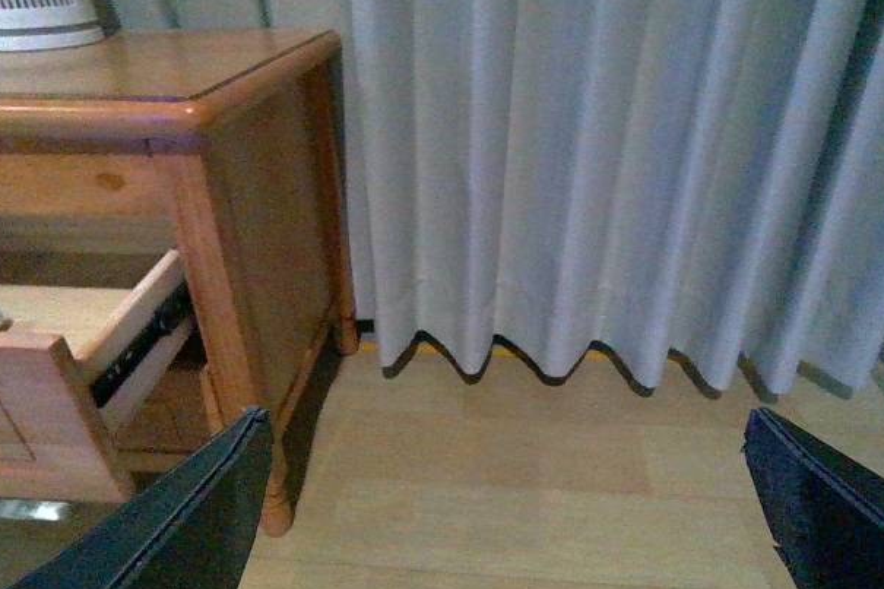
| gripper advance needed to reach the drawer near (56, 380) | 193 millimetres |
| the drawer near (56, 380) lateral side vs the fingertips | left |
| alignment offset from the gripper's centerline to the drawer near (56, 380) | left: 245 millimetres, down: 141 millimetres |
